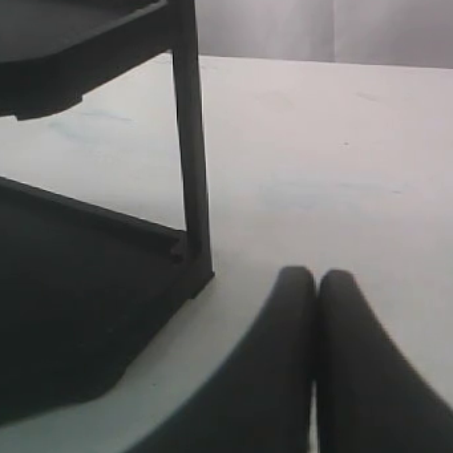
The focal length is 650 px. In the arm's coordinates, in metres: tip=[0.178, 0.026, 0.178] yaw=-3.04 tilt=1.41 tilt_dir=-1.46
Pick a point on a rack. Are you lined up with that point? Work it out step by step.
Rack: at (27, 186)
Going straight down, the gripper lands: below the picture
Error right in the picture ≈ -0.201 m
Error up in the picture ≈ 0.299 m
Picture right, in the arm's axes = (cos(yaw), sin(yaw)) = (cos(-3.04), sin(-3.04)) = (-0.995, -0.101)
Picture up, in the arm's axes = (-sin(yaw), cos(yaw)) = (0.101, -0.995)
Move = error right · picture right + error up · picture up = -0.201 · (-0.995, -0.101) + 0.299 · (0.101, -0.995) = (0.230, -0.277) m
Goal = tip + move = (0.178, 0.026) + (0.230, -0.277) = (0.408, -0.251) m
Length of the move = √(0.230² + (-0.277)²) = 0.360 m
Lined up (within 0.02 m)? 0.360 ≥ 0.02, so no
